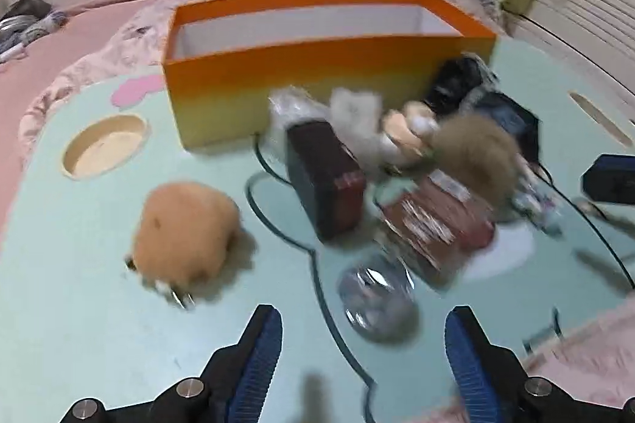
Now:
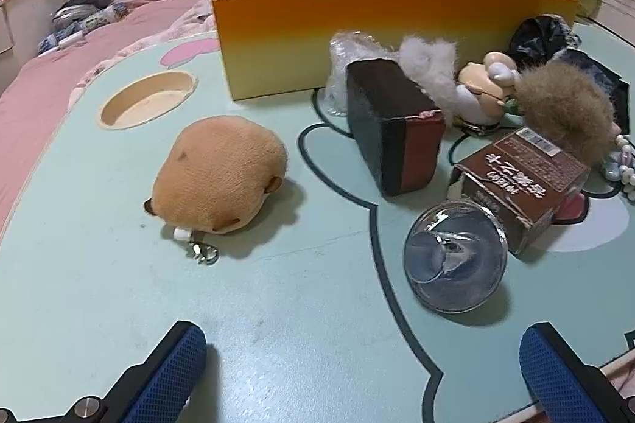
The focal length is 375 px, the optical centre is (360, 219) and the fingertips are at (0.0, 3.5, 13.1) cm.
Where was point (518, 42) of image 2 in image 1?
[438, 82]
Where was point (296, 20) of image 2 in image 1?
[239, 77]
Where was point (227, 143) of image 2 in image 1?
[192, 212]
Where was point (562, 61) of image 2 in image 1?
[474, 108]
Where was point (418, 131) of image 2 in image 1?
[345, 194]
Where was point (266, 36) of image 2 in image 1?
[212, 94]
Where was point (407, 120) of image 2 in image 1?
[336, 186]
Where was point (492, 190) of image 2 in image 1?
[408, 237]
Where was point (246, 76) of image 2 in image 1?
[196, 128]
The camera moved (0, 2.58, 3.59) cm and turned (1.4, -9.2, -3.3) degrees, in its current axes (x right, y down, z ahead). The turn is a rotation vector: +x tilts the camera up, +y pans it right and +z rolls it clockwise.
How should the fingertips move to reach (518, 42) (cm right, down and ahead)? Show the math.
Match in image 1: (438, 82)
Lens distortion: too large to triangulate
Depth: about 20.6 cm
Right of the camera: about 10.1 cm
Down from the camera: about -11.4 cm
From the fingertips = (right, down, depth) - fingertips = (10.1, -11.4, 20.6) - (0.0, 3.5, 13.1) = (10.1, -14.9, 7.5) cm
Would closing now pinch that exact spot? no
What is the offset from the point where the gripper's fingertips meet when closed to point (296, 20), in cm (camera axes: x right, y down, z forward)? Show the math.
Match in image 1: (239, 77)
Lens distortion: too large to triangulate
Depth: about 18.5 cm
Right of the camera: about -3.5 cm
Down from the camera: about -11.0 cm
From the fingertips = (right, down, depth) - fingertips = (-3.5, -11.0, 18.5) - (0.0, 3.5, 13.1) = (-3.5, -14.5, 5.4) cm
Would closing now pinch that exact spot? no
